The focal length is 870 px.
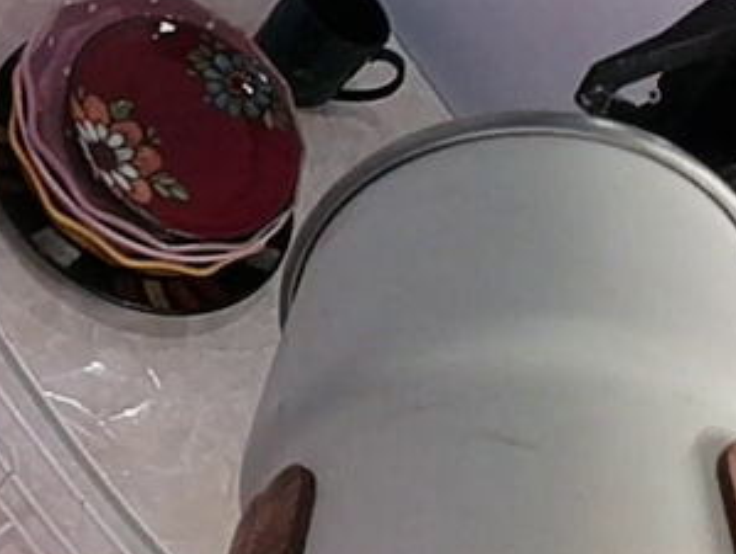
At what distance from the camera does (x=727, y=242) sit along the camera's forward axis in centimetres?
10.1

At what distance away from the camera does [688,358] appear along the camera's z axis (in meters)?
0.082

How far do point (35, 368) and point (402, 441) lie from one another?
0.428m

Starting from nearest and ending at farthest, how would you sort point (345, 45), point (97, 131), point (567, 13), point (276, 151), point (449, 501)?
point (449, 501), point (97, 131), point (276, 151), point (345, 45), point (567, 13)

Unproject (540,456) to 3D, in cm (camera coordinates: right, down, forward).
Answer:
(1.4, 1.5, 7.2)

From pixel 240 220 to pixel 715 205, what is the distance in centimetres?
42.9

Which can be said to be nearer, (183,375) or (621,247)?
(621,247)

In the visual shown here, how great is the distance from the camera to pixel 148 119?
1.694ft

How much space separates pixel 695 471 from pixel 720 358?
1.6 cm

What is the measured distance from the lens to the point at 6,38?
551 millimetres

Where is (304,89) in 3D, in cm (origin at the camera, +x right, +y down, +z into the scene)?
(-5.2, -14.6, 67.8)

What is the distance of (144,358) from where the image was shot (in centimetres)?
50.7

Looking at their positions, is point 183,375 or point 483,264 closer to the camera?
point 483,264

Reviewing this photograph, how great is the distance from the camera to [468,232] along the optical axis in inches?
3.71

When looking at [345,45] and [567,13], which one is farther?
[567,13]

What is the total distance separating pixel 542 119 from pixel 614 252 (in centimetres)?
2.6

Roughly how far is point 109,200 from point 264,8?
1.086ft

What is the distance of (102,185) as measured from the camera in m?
0.473

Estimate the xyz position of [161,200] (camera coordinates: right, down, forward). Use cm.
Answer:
(-12.1, -4.2, 49.8)

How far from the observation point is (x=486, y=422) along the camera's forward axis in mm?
75

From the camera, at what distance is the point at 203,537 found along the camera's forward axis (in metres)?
0.469

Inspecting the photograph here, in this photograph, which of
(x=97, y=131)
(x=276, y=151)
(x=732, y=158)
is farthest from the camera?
(x=276, y=151)

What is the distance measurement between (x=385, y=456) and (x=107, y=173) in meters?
0.436
